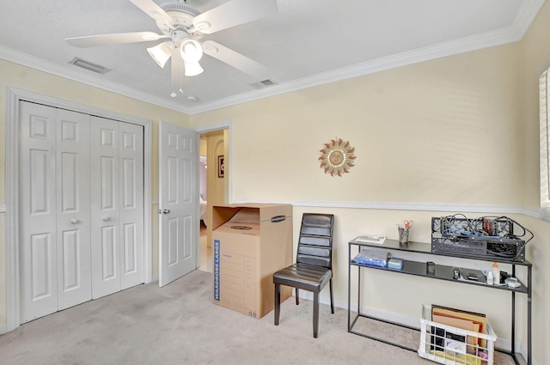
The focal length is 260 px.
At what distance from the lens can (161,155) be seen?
330 centimetres

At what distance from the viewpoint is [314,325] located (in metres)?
2.18

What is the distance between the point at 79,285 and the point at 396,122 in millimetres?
3673

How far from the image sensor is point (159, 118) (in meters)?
3.66

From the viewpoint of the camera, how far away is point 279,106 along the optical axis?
3186 millimetres

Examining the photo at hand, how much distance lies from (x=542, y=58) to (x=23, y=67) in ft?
13.5

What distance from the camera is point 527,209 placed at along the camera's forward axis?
6.22ft

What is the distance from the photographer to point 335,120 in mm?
2805

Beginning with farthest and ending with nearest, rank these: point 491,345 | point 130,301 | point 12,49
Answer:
point 130,301 > point 12,49 > point 491,345

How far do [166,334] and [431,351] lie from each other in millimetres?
2119

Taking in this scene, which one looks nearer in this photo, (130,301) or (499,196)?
(499,196)

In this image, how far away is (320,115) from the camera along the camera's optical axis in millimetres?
2895

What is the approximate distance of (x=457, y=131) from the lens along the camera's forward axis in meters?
2.24

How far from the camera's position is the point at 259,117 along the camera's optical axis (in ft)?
11.0

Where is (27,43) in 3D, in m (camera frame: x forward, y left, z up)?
(2.22, 2.08, 1.17)

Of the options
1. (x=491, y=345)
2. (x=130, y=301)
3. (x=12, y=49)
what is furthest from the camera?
(x=130, y=301)

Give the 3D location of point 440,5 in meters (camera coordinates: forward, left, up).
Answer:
(1.78, -1.12, 1.20)

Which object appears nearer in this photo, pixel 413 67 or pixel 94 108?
pixel 413 67

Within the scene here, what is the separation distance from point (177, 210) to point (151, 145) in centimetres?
93

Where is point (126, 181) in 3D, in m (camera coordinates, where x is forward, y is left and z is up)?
(3.27, 1.84, 0.01)

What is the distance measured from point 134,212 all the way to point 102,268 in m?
0.71

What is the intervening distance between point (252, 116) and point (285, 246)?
5.58 ft

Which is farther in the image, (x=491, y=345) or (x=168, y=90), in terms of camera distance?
(x=168, y=90)
